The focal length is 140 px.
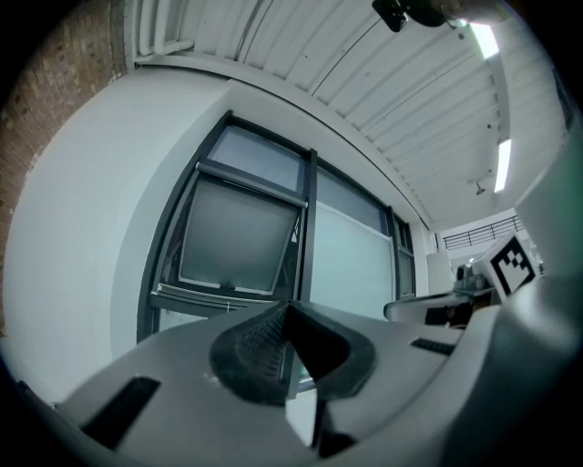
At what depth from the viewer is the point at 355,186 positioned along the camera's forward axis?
1.759m

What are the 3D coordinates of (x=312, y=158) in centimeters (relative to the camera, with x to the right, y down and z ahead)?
(22.0, -78.5, 131.4)

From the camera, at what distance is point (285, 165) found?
129.6 centimetres

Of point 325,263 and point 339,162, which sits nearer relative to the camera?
point 325,263

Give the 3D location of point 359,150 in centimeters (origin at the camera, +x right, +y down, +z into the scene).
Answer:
(79.3, -97.4, 137.8)

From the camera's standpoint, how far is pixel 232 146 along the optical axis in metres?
1.060

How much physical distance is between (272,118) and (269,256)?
1280mm

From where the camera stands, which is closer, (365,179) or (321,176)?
(321,176)

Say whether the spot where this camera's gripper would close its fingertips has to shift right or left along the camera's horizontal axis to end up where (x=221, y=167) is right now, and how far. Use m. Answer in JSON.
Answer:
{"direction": "left", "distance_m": 0.471}

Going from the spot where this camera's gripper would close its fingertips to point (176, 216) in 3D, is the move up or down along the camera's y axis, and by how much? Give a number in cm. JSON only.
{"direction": "up", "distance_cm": 15.0}

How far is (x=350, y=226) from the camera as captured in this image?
147.7 cm

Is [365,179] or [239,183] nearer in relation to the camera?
[239,183]

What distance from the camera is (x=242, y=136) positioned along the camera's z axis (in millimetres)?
1124

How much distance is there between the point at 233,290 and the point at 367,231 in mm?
1651

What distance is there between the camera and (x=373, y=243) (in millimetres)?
1673

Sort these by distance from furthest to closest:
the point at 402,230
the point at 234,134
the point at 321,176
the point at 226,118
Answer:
1. the point at 402,230
2. the point at 321,176
3. the point at 234,134
4. the point at 226,118

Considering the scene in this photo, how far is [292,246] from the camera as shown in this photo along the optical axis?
1088 millimetres

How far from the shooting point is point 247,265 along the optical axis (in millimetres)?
1065

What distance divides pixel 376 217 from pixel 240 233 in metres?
2.042

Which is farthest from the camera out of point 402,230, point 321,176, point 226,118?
point 402,230

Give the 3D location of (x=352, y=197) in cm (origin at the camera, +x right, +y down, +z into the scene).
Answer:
(83.5, -49.8, 175.4)

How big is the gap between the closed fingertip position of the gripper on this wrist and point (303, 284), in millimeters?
821

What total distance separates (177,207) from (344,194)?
67.60 inches

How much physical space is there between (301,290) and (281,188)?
0.746 meters

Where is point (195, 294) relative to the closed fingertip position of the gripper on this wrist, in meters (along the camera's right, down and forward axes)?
(-0.512, 0.262, 0.494)

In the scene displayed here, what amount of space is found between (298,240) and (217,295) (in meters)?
0.639

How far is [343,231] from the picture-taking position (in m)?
1.401
